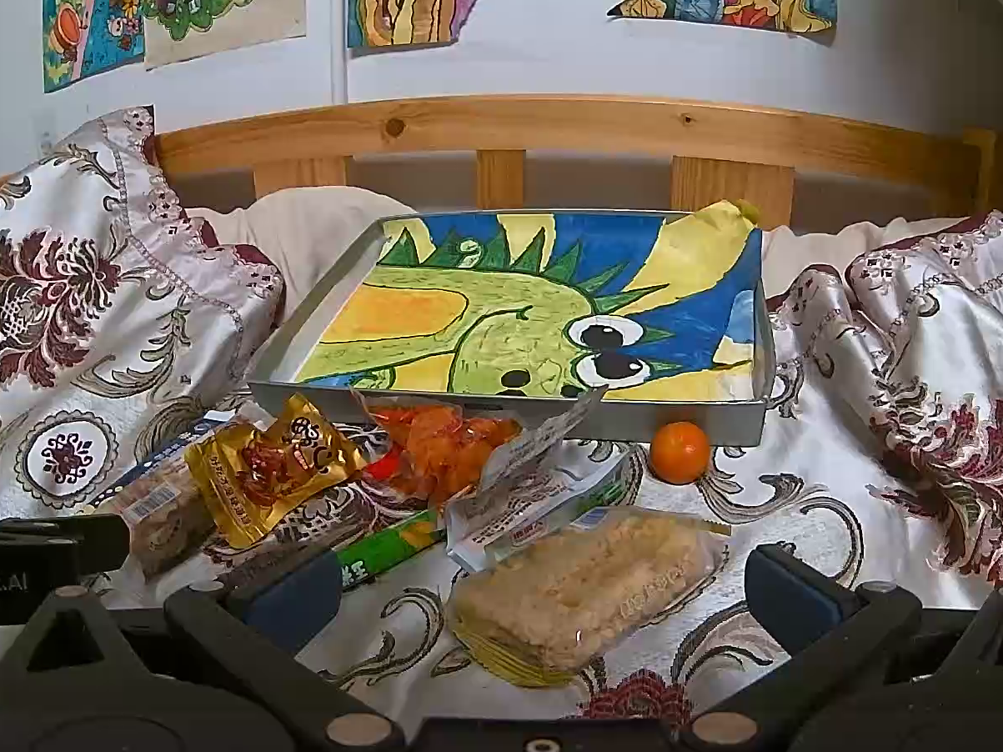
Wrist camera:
> Which direction, right or left as seen in the image, should the gold packet seen at (270, 468) be nudged to get it closer to the mandarin seen at (680, 453)? Format: JSON
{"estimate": "right"}
> To set a cup at the far left of the pair in the image, next to which object should it go, the mandarin seen at (680, 453) or the gold packet seen at (270, 468)? Format: JSON
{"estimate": "the gold packet"}
> If a level laser beam moves upward across the image from its bottom, which of the gold packet seen at (270, 468) or the rice crispy bar does it cross first? Format: JSON
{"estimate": "the rice crispy bar"}
